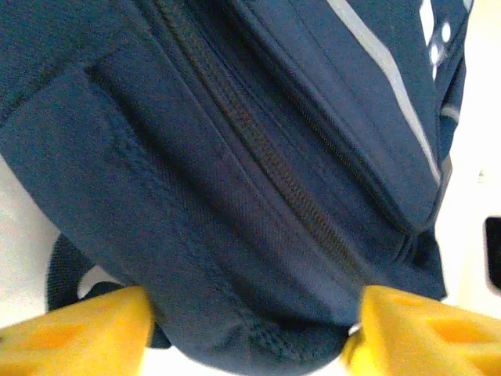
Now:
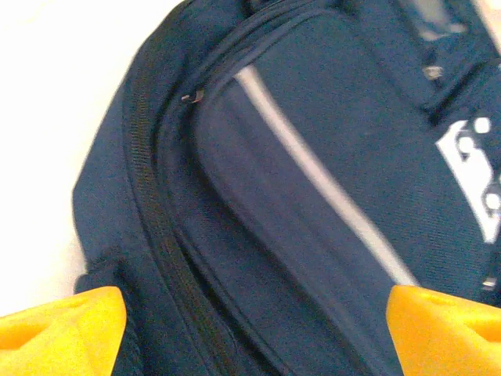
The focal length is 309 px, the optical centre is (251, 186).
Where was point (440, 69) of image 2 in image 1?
out of view
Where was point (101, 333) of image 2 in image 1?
on the gripper
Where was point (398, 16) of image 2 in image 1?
out of view
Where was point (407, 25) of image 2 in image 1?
out of view
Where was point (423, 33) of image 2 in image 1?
out of view
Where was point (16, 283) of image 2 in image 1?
out of view
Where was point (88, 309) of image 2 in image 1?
on the gripper
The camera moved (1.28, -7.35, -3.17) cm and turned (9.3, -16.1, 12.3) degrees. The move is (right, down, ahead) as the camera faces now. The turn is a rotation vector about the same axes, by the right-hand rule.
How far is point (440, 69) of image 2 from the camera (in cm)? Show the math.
Same point in image 1: out of view, so can't triangulate
Depth ~ 27.7 cm
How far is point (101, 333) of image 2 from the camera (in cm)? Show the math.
Same point in image 1: it moves with the camera, so can't triangulate
Depth ~ 8.1 cm
